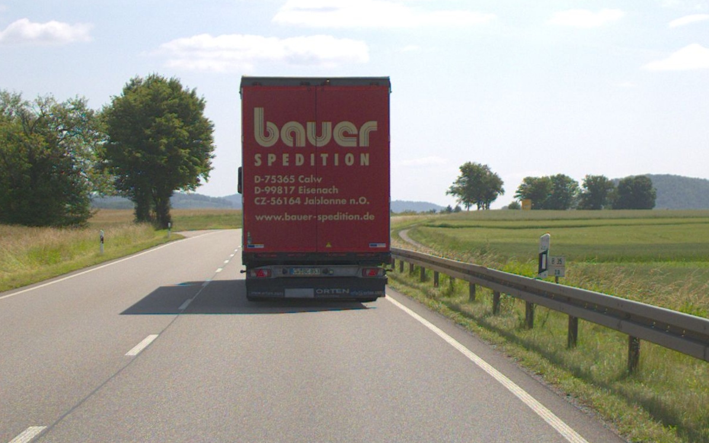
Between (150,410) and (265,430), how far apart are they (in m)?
1.78

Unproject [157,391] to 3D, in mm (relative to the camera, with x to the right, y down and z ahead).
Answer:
(-1753, 1501, 18042)

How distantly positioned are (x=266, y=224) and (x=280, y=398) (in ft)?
62.4

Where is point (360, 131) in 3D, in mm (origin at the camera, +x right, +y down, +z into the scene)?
(96, -1496, 33907)

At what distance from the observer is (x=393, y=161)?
33.9 meters

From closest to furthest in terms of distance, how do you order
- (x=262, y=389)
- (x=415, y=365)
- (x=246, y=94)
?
(x=262, y=389), (x=415, y=365), (x=246, y=94)

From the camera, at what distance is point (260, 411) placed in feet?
52.9

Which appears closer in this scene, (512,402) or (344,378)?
(512,402)

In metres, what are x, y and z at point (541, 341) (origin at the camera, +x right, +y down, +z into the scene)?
(2.25, 1.43, 24.39)

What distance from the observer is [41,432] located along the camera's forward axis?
47.5 ft

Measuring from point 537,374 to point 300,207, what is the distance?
14052 mm

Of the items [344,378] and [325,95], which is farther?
[325,95]

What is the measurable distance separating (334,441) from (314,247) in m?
19.8

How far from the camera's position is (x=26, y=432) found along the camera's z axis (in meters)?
14.5

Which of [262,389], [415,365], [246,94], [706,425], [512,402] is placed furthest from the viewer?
[246,94]

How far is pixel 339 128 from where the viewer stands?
111 feet

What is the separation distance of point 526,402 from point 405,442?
127 inches

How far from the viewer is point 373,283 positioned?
34025 mm

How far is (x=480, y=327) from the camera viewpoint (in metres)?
28.4

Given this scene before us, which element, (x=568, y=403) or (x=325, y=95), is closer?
(x=568, y=403)

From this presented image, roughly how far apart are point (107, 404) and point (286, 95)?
691 inches

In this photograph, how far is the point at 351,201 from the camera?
33.9 metres

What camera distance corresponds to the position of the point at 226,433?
1449 cm
